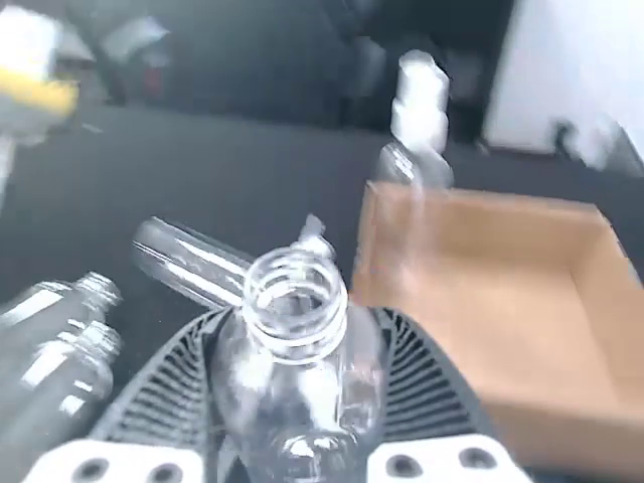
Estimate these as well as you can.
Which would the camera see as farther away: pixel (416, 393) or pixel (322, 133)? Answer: Pixel (322, 133)
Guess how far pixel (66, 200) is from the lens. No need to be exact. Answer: ~14 inches
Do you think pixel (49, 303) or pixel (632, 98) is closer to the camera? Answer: Pixel (49, 303)
